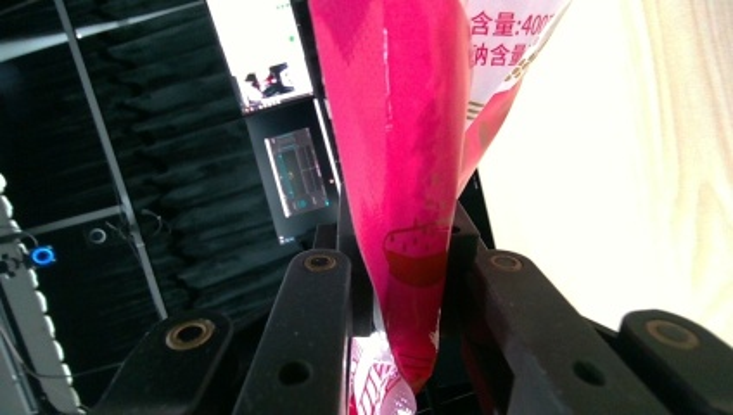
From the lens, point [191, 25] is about 3.5 metres away.
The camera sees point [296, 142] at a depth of 3.3 metres.
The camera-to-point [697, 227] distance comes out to 0.2 metres.
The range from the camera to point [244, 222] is 3.5 metres.
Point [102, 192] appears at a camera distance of 3.4 metres.
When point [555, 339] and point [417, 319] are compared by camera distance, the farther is point [417, 319].
